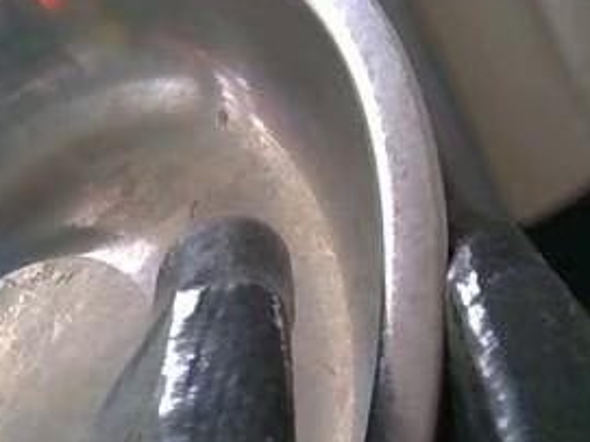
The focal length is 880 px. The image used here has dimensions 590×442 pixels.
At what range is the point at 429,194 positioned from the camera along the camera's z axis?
0.275ft

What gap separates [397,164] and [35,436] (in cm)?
9.9

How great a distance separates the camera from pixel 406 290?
0.077m

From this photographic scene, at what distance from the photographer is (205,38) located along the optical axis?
0.152m

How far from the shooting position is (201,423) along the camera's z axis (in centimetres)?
6.1

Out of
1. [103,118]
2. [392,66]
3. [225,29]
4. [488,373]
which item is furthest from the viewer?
[103,118]

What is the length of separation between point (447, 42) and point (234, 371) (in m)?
0.264

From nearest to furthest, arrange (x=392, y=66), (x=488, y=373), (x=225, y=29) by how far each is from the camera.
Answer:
(x=488, y=373)
(x=392, y=66)
(x=225, y=29)

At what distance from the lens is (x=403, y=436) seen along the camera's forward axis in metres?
0.069

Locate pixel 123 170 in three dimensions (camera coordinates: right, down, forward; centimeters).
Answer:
(-3.4, -1.0, 17.1)

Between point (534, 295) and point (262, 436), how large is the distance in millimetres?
26

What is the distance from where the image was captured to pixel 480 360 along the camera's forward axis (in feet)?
0.218

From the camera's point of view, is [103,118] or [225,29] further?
[103,118]

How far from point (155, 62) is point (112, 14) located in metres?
0.012

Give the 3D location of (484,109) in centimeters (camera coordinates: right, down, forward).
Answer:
(7.1, -4.2, 32.6)

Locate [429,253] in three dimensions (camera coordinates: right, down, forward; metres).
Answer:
(0.012, 0.003, 0.079)

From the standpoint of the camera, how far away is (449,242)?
8.0cm

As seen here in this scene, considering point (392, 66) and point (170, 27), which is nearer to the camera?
point (392, 66)

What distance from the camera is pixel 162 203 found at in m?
0.161

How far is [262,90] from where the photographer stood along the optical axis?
0.479ft

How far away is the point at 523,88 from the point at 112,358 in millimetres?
271
